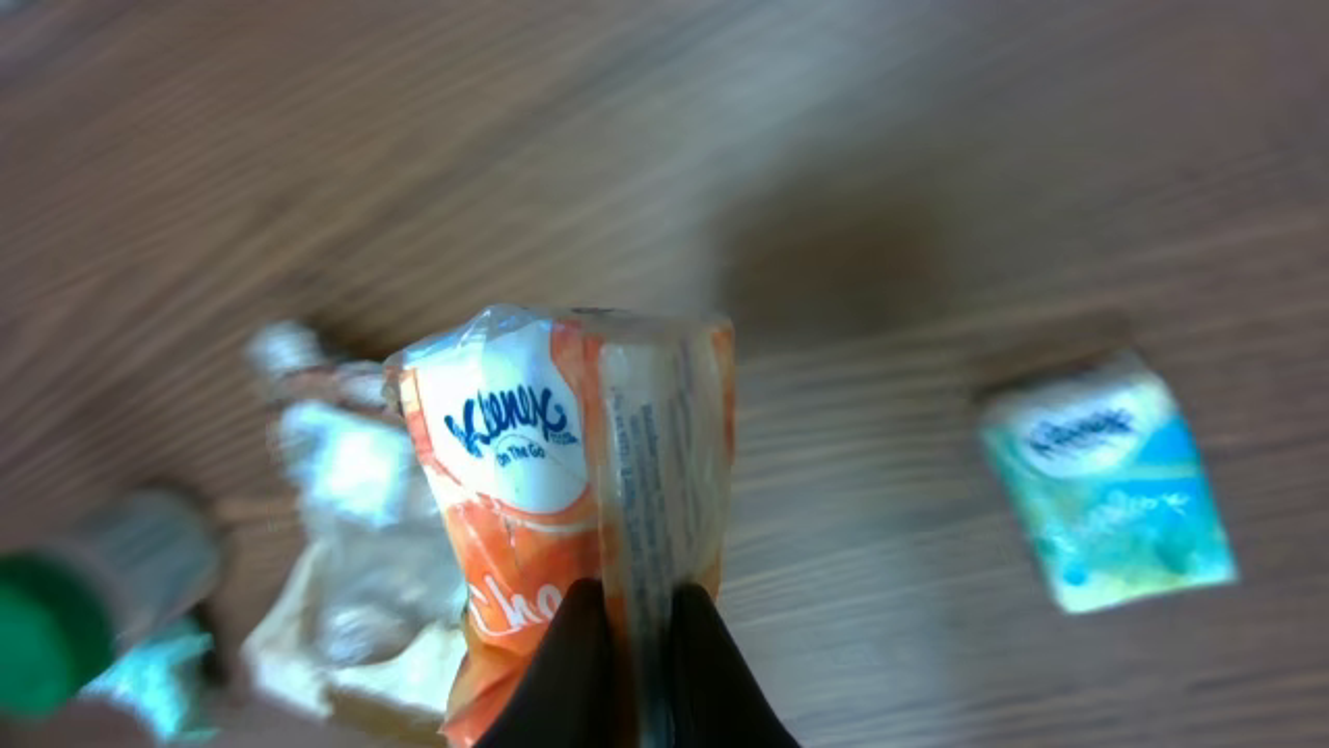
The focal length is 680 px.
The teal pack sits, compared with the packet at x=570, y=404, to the right in the photo.
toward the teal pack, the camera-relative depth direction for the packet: farther
